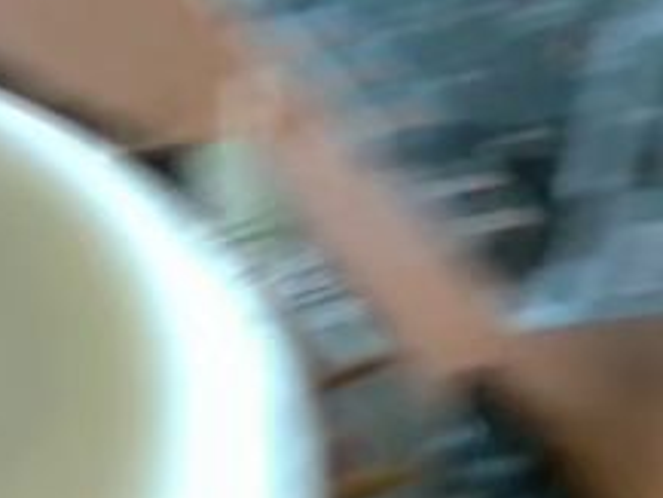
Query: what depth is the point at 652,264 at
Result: 14.5 inches
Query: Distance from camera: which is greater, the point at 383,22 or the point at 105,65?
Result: the point at 105,65
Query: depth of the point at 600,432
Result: 19.8 inches
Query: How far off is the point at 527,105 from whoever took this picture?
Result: 19.3 inches
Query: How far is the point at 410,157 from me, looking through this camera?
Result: 19.3 inches
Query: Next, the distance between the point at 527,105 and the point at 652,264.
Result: 5.8 inches
